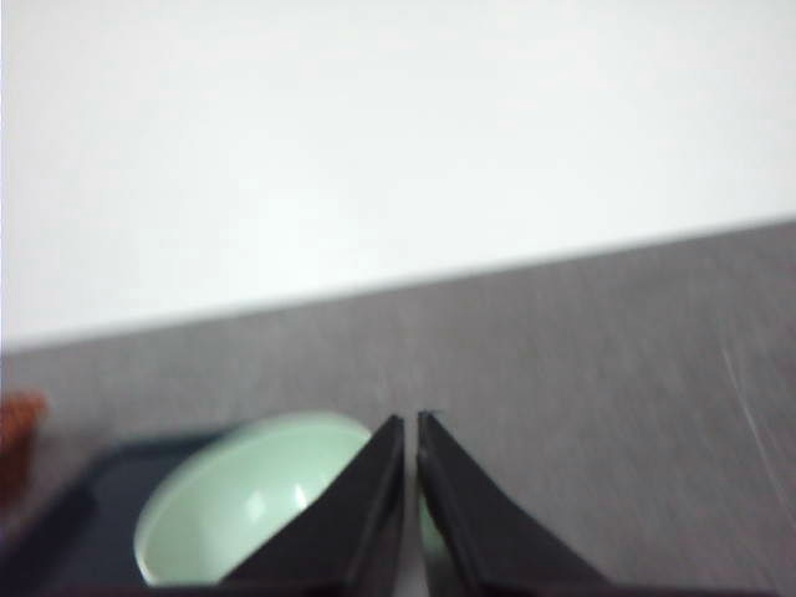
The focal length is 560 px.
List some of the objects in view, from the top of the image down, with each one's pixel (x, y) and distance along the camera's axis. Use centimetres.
orange brown object: [21, 412], 45.8 cm
light green bowl: [229, 498], 36.6 cm
black tray: [85, 536], 39.3 cm

